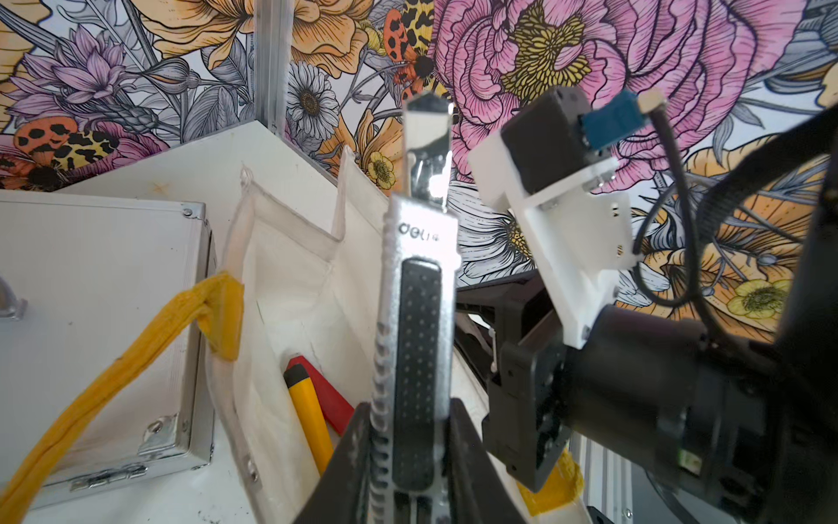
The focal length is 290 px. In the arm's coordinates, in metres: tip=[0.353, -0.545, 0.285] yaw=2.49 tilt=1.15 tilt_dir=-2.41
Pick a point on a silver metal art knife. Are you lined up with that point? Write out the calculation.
Silver metal art knife: pixel (420, 316)
Spot straight below the gripper: (410, 420)
Offset right in the picture ~ -0.010 m, after correcting for the viewing angle (in raw pixels, the point is right of the landing spot)
Offset up in the picture ~ 0.019 m
Picture right, in the arm's axes = (cos(yaw), sin(yaw)) = (cos(2.49), sin(2.49)) = (-0.795, 0.606)
Picture up, in the arm's axes = (-sin(yaw), cos(yaw)) = (-0.606, -0.795)
Move = offset right * picture right + offset up * picture up = -0.010 * (-0.795, 0.606) + 0.019 * (-0.606, -0.795) = (-0.004, -0.021) m
Target = tip + move = (0.353, -0.545) + (-0.004, -0.021) = (0.349, -0.566) m
Length of the move = sqrt((-0.004)**2 + (-0.021)**2) = 0.021 m
Lined up (within 0.02 m)? 0.021 >= 0.02, so no
